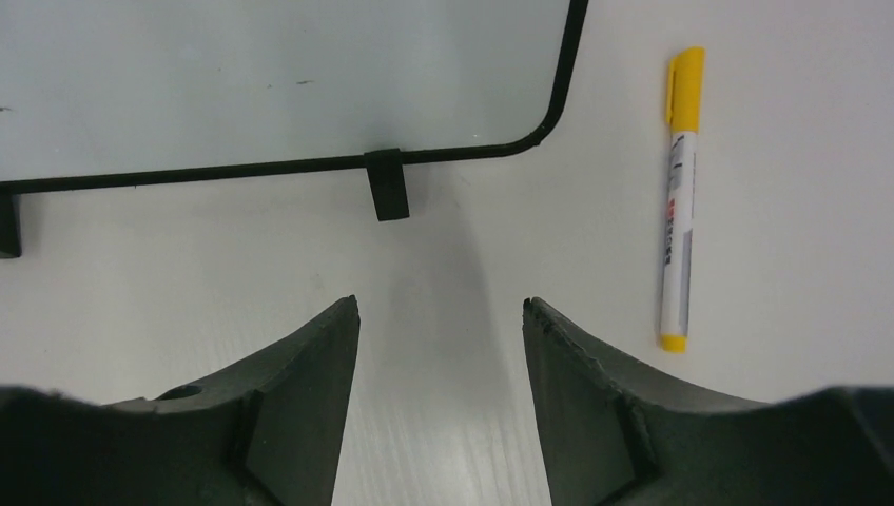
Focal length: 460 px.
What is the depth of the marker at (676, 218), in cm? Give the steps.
Actual size ≈ 14.0 cm
Edge pixels: (668, 351), (687, 50)
Size in the image = √((687 − 668)² + (351 − 50)²) = 302 px
Depth = focal length × actual size / size in the image = 460 × 14.0 / 302 = 21.3 cm
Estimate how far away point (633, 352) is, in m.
0.203
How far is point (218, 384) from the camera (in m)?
0.080
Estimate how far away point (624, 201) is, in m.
0.210
